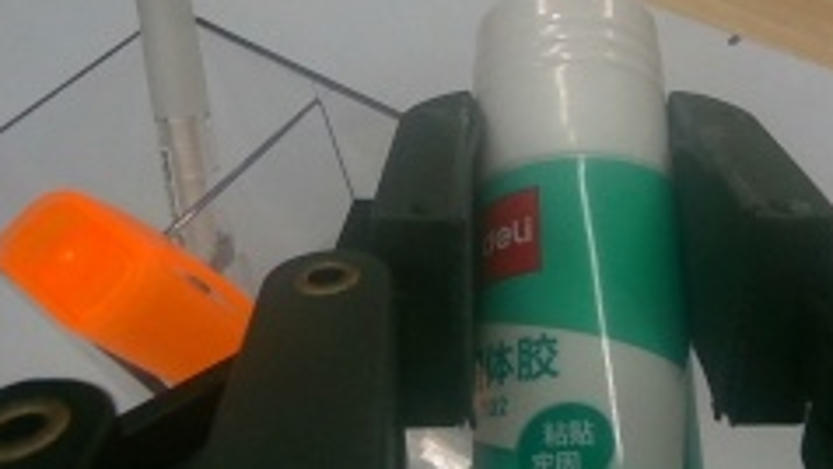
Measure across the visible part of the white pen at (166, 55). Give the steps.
True span ≈ 1.1 cm
Edge pixels: (147, 59), (202, 50)
Span in pixels = √((202 - 147)² + (59 - 50)²) = 56 px
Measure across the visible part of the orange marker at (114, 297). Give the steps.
True span ≈ 1.6 cm
Edge pixels: (89, 336), (159, 232)
Span in pixels = √((159 - 89)² + (336 - 232)²) = 125 px
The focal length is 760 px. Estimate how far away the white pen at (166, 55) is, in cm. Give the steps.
Distance = focal length · true span / span in pixels = 760 · 1.1 / 56 = 14.9 cm
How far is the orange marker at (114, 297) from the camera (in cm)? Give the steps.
Distance = focal length · true span / span in pixels = 760 · 1.6 / 125 = 9.7 cm
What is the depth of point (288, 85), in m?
0.155
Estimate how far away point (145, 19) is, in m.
0.154
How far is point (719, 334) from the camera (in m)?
0.080
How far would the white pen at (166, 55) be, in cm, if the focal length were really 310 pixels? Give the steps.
Distance = focal length · true span / span in pixels = 310 · 1.1 / 56 = 6.1 cm
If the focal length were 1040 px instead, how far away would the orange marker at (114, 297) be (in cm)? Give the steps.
Distance = focal length · true span / span in pixels = 1040 · 1.6 / 125 = 13.3 cm
